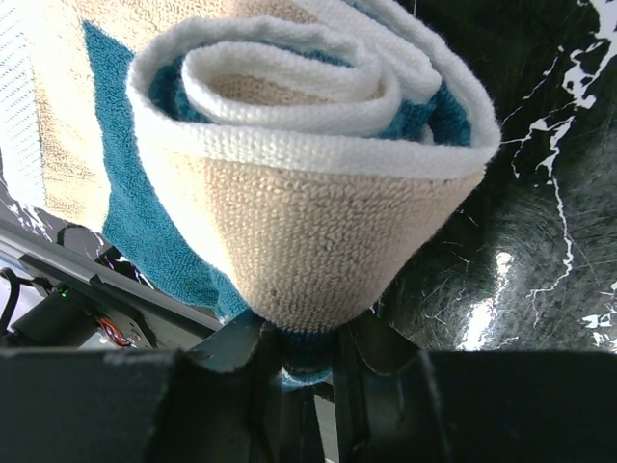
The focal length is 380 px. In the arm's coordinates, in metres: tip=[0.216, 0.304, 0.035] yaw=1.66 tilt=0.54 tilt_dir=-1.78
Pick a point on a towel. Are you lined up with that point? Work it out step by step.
Towel: pixel (266, 151)
Where the gripper would land: (337, 245)
Gap right in the picture: about 0.016 m, ignoring height (the point only appears left of the landing spot because of the viewpoint)
Gap up in the picture: about 0.082 m
Picture right, in the arm's axes = (cos(yaw), sin(yaw)) = (cos(1.66), sin(1.66)) = (-0.089, 0.996)
Picture up, in the arm's axes = (-sin(yaw), cos(yaw)) = (-0.996, -0.089)
Move = gap right * picture right + gap up * picture up = 0.016 * (-0.089, 0.996) + 0.082 * (-0.996, -0.089) = (-0.083, 0.009) m
New position = tip + move = (0.216, 0.304) + (-0.083, 0.009) = (0.133, 0.313) m
Distance to move = sqrt((-0.083)^2 + 0.009^2) = 0.083 m
Lined up (within 0.02 m)? 0.083 >= 0.02, so no
